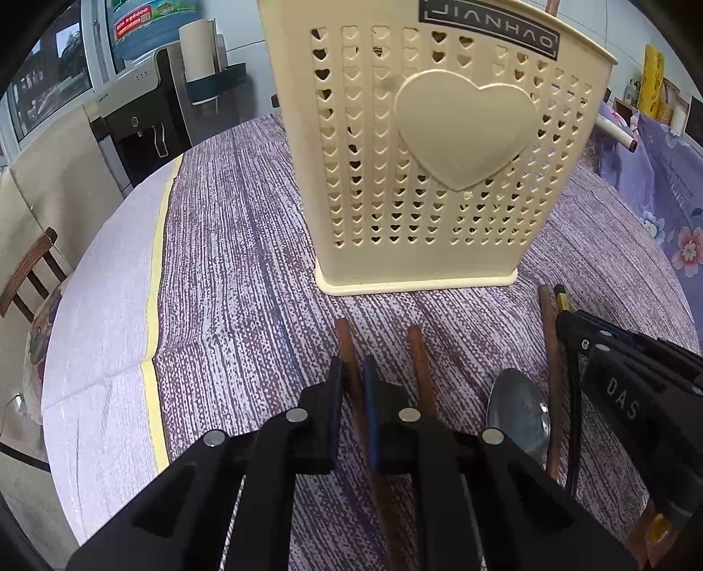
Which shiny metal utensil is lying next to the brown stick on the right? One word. Spoon
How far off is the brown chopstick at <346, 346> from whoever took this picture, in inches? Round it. 5 inches
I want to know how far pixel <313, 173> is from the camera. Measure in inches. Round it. 4 inches
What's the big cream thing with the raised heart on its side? It's a plastic holder with rows of small heart-shaped holes.
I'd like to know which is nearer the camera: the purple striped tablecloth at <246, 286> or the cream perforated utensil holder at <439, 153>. the cream perforated utensil holder
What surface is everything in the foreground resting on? A table covered with a streaky purple and white cloth.
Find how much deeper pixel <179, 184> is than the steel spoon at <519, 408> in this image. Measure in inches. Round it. 6 inches
